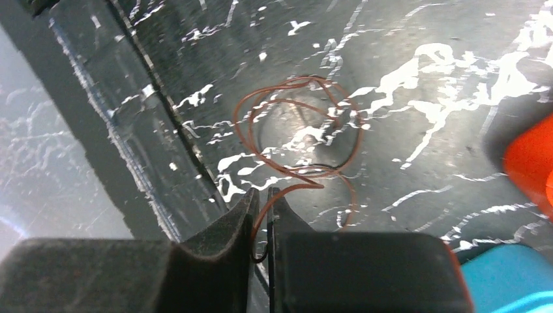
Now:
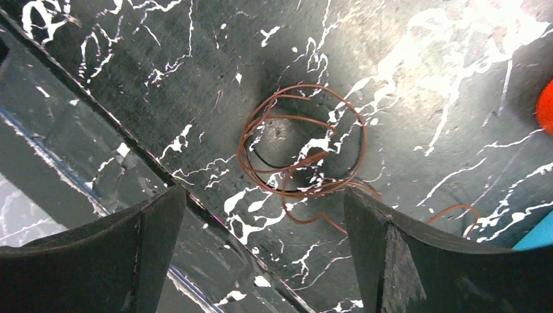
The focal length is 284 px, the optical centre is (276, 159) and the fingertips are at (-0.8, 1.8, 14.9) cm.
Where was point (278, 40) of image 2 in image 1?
[304, 33]
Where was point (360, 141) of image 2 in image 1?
[355, 141]
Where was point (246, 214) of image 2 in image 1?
[235, 176]
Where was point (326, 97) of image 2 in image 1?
[331, 94]
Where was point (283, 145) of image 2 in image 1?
[283, 125]
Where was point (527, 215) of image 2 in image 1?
[474, 246]
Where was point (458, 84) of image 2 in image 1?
[446, 115]
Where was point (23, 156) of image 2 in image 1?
[63, 72]
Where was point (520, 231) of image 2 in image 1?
[464, 257]
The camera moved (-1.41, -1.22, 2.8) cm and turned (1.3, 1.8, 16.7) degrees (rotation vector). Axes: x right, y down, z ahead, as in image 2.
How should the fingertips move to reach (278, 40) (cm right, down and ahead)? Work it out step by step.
Same point in image 1: (304, 33)
Lens distortion: small
Without the rotation = (304, 33) rotated by (-1.3, -1.8, -16.7) degrees = (259, 39)
Parallax in x = 259 - 278 = -19 px
Pixels from centre = 259 - 276 = -17 px
Depth = (focal length * move right - pixels from centre * move ahead) / parallax = (284 * (-1.41) - (-17) * 2.8) / (-19) = (-400.44 - (-47.6)) / (-19) = -352.84 / (-19) = 18.6 cm
Right of the camera = (x - centre x) * depth / focal length = (278 - 276) * 18.6 / 284 = 0.1 cm
Down from the camera = (y - centre y) * depth / focal length = (40 - 159) * 18.6 / 284 = -7.8 cm
From the fingertips = (right, down, depth) - fingertips = (0.1, -7.8, 18.6) - (-0.8, 1.8, 14.9) = (0.9, -9.6, 3.7) cm
Between the fingers? no
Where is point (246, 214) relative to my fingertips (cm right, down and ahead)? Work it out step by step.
Same point in image 1: (235, 176)
Lens distortion: small
Without the rotation = (235, 176) rotated by (-1.3, -1.8, -16.7) degrees = (233, 195)
Parallax in y = 195 - 214 = -19 px
Pixels from centre = 195 - 159 = 36 px
Depth = (focal length * move down - pixels from centre * move ahead) / parallax = (284 * (-1.22) - 36 * 2.8) / (-19) = (-346.48 - 100.8) / (-19) = -447.28 / (-19) = 23.5 cm
Right of the camera = (x - centre x) * depth / focal length = (246 - 276) * 23.5 / 284 = -2.5 cm
Down from the camera = (y - centre y) * depth / focal length = (214 - 159) * 23.5 / 284 = 4.6 cm
From the fingertips = (right, down, depth) - fingertips = (-2.5, 4.6, 23.5) - (-0.8, 1.8, 14.9) = (-1.7, 2.8, 8.6) cm
Between the fingers? no
